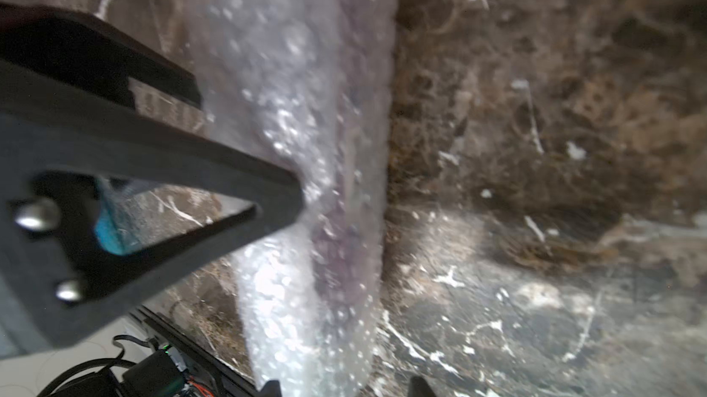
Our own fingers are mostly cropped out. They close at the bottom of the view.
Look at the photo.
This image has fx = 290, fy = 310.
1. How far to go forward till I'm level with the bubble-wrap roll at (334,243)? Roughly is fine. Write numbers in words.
Thirty-two millimetres
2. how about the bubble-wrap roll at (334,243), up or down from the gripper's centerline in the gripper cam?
Up
